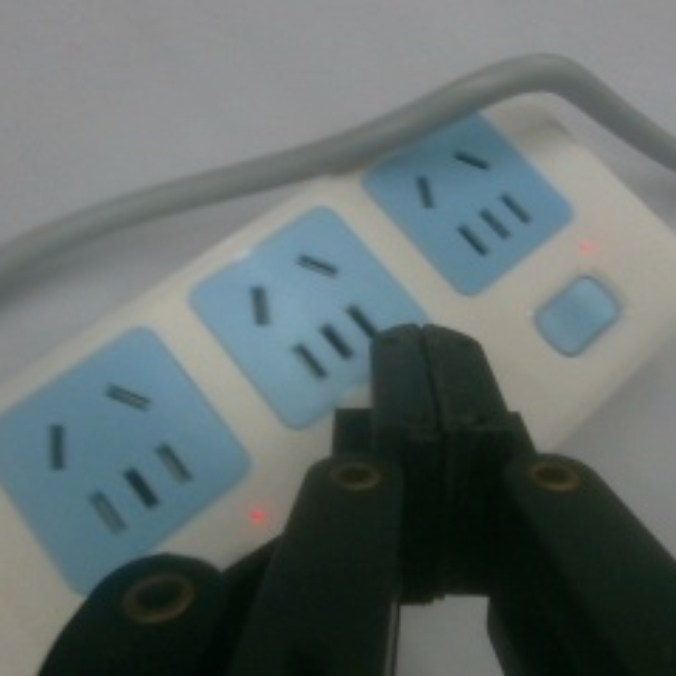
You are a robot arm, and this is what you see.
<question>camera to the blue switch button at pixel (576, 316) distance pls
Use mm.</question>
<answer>122 millimetres.</answer>
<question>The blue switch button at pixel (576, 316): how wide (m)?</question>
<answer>Something like 0.01 metres.</answer>
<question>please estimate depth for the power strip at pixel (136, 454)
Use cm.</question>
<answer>10 centimetres from the camera.</answer>
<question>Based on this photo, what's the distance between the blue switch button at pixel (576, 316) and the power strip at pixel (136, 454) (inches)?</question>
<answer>My estimate is 3 inches.</answer>
